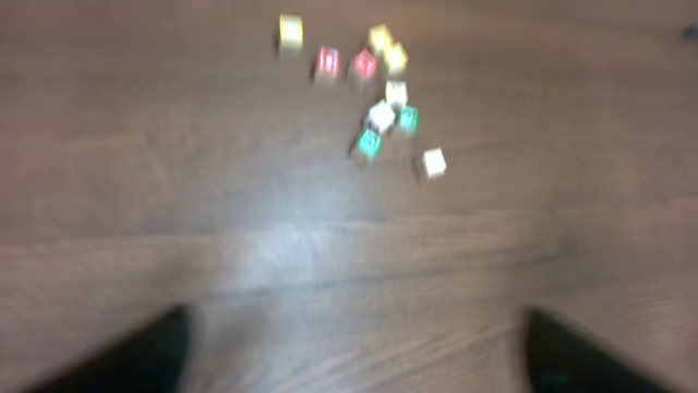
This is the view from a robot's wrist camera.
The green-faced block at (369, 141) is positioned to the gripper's right.
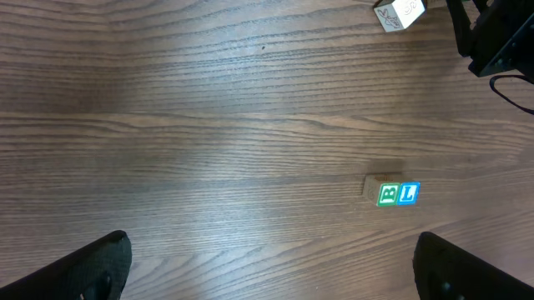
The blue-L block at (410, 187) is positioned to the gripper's right.
